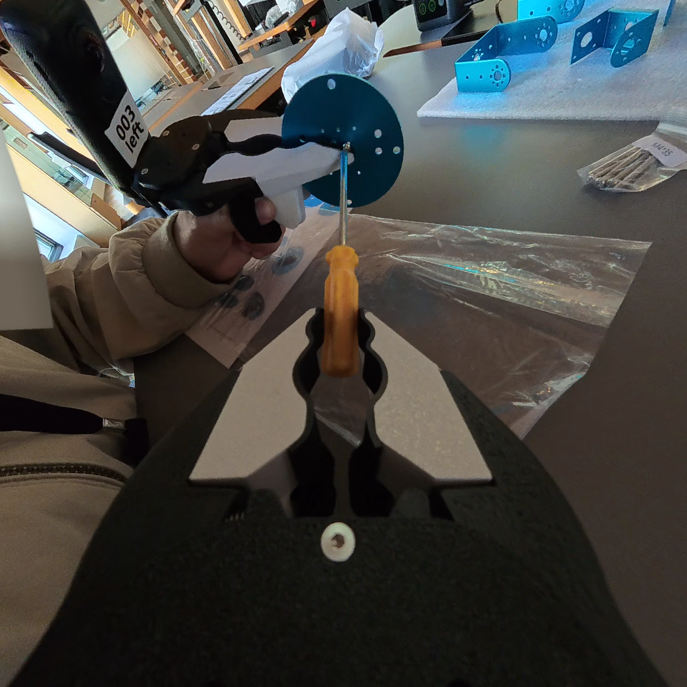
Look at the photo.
- the tabletop seen at 520,178/the screwdriver seen at 340,323 closer to camera: The screwdriver
- depth reading for the surface at 357,49: 44.0 cm
- the screwdriver seen at 340,323 distance from the tabletop seen at 520,178: 18.8 cm
- the surface at 618,148 range from camera: 18.8 cm
